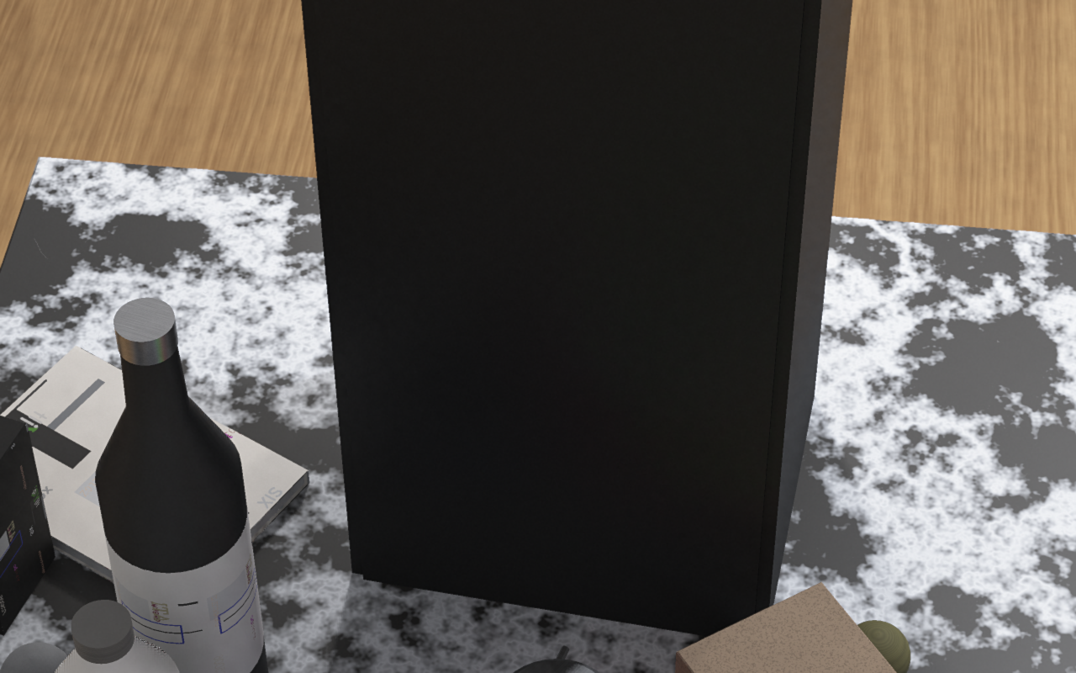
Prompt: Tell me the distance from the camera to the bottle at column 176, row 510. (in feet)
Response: 4.7

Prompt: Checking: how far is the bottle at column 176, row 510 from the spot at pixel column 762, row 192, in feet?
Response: 1.1

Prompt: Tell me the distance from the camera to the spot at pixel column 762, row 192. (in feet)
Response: 4.4

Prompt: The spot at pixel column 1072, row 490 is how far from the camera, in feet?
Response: 5.5

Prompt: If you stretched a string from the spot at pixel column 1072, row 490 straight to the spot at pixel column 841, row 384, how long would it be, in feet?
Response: 0.5

